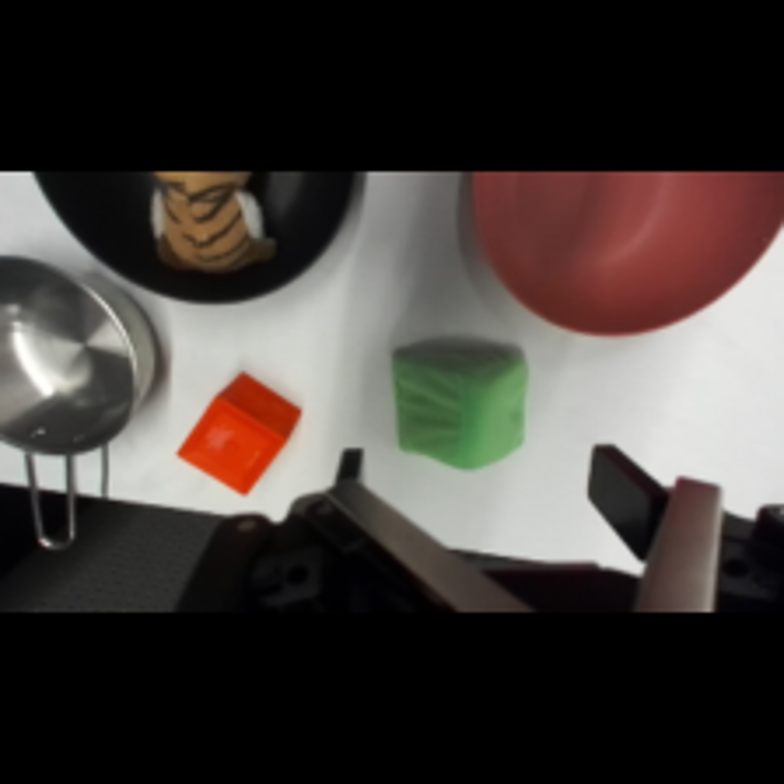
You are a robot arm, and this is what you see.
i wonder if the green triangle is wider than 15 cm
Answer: no
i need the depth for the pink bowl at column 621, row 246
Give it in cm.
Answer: approx. 29 cm
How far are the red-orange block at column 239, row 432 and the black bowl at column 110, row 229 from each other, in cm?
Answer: approx. 14 cm
